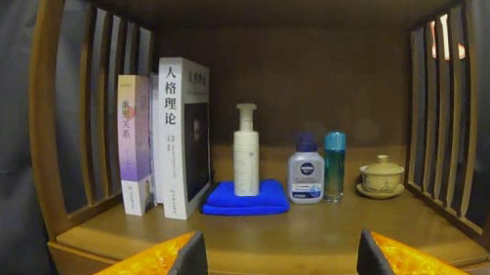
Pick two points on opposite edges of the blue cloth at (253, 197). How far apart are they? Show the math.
Actual span ≈ 12.5 cm
Endpoints: (205, 199), (285, 196)
Span in pixels = √((285 - 205)² + (199 - 196)²) = 80 px
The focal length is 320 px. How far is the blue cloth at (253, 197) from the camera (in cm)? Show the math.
Depth = focal length · actual span / span in pixels = 320 · 12.5 / 80 = 50.0 cm
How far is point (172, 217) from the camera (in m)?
0.424
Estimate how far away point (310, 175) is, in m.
0.519
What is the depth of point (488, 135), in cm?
104.1
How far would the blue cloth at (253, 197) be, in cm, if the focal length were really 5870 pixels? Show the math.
Depth = focal length · actual span / span in pixels = 5870 · 12.5 / 80 = 917.2 cm
